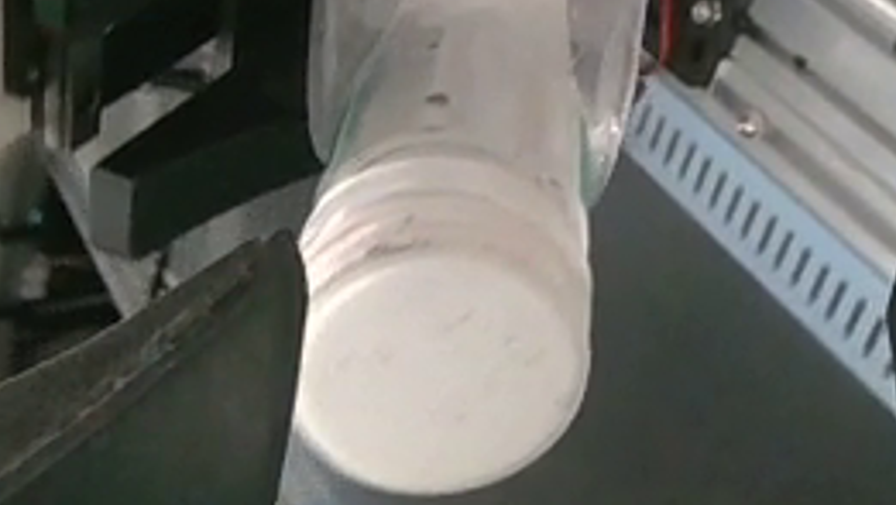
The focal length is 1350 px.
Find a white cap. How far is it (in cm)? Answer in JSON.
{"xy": [441, 362], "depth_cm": 16.6}
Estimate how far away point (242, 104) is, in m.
0.267
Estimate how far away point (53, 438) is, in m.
0.089
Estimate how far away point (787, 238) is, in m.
0.542
